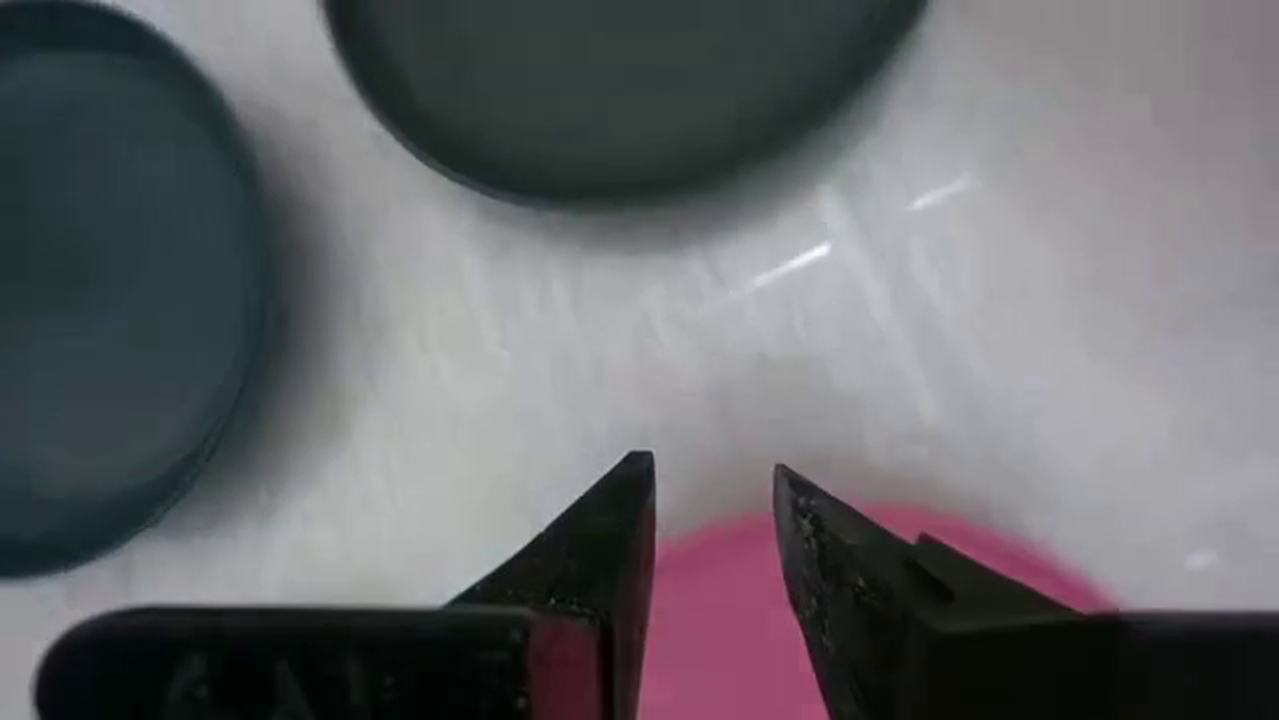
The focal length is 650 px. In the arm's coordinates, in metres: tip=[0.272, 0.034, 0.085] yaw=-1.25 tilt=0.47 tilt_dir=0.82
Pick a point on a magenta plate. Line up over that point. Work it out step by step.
Magenta plate: at (722, 599)
Spot straight below the gripper: (745, 439)
Offset right in the image ~ -0.006 m
Offset up in the image ~ -0.046 m
Image right, in the arm's axes = (cos(yaw), sin(yaw)) = (cos(-1.25), sin(-1.25)) = (0.315, -0.949)
Image up, in the arm's axes = (-sin(yaw), cos(yaw)) = (0.949, 0.315)
Move = offset right * image right + offset up * image up = -0.006 * (0.315, -0.949) + (-0.046) * (0.949, 0.315) = (-0.046, -0.009) m
Goal = tip + move = (0.272, 0.034) + (-0.046, -0.009) = (0.226, 0.025) m
Distance to move = sqrt((-0.046)**2 + (-0.009)**2) = 0.047 m
Lined up to begin with (within 0.02 m)? 0.047 >= 0.02, so no
